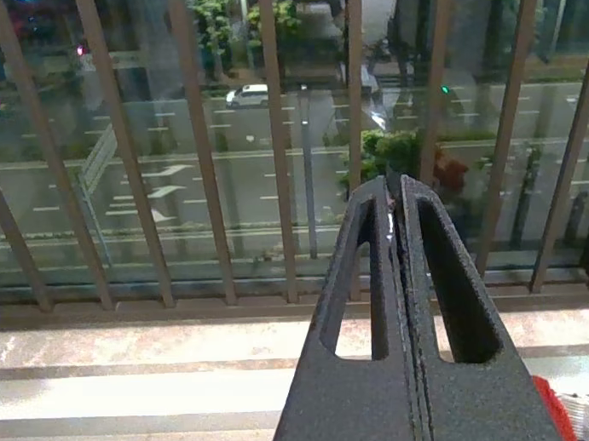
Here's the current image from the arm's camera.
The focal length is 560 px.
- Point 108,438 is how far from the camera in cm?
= 136.5
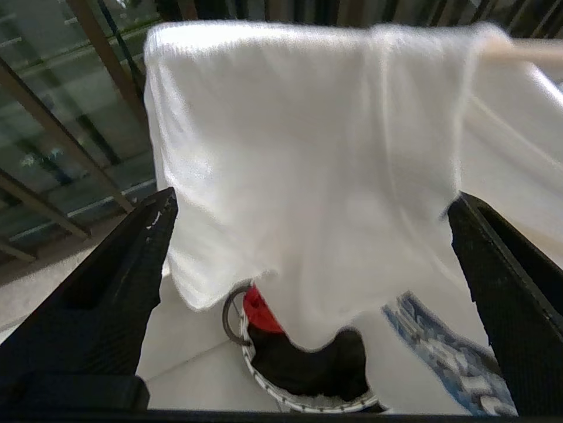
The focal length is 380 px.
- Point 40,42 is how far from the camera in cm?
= 52.6
